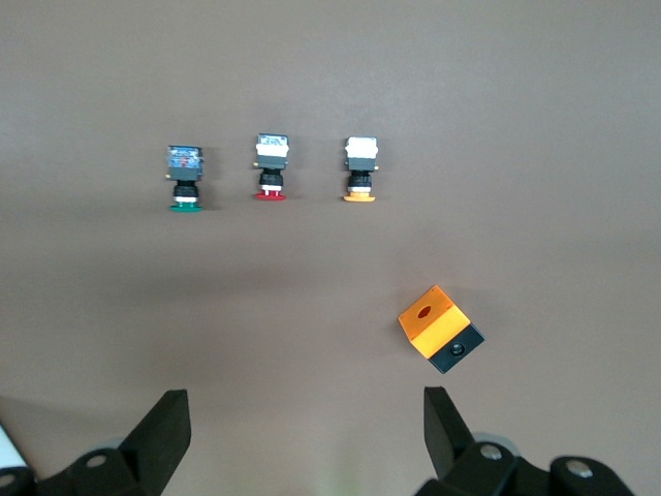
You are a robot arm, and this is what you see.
Input: How far into the scene is point x=590, y=382, counting from the camera? Give it in cm. Round it. Leave out the unit.
Output: 61
Input: Distance of the orange box at x=440, y=327 from the lens? Give it in cm. Round it. Leave out the unit.
Output: 49
Input: Checking: how far is point x=196, y=72 from my camera right now? Give it in cm. Round it. Leave out the unit.
Output: 47
